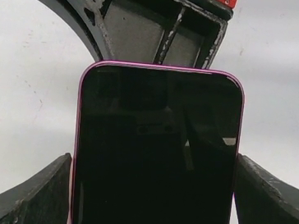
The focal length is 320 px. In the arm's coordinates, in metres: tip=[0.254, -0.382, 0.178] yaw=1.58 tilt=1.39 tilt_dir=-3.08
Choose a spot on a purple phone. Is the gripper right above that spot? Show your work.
Purple phone: at (155, 204)
Where the gripper would land: (155, 162)
Error right in the picture ≈ 0.003 m
Error up in the picture ≈ -0.022 m
Picture right, in the arm's axes = (cos(yaw), sin(yaw)) = (cos(1.58), sin(1.58)) = (-0.009, 1.000)
Picture up, in the arm's axes = (-sin(yaw), cos(yaw)) = (-1.000, -0.009)
Move = error right * picture right + error up * picture up = 0.003 * (-0.009, 1.000) + (-0.022) * (-1.000, -0.009) = (0.022, 0.003) m
Goal = tip + move = (0.254, -0.382) + (0.022, 0.003) = (0.276, -0.379) m
Distance to move = sqrt(0.022^2 + 0.003^2) = 0.022 m
Lined up (within 0.02 m)? 0.022 >= 0.02, so no
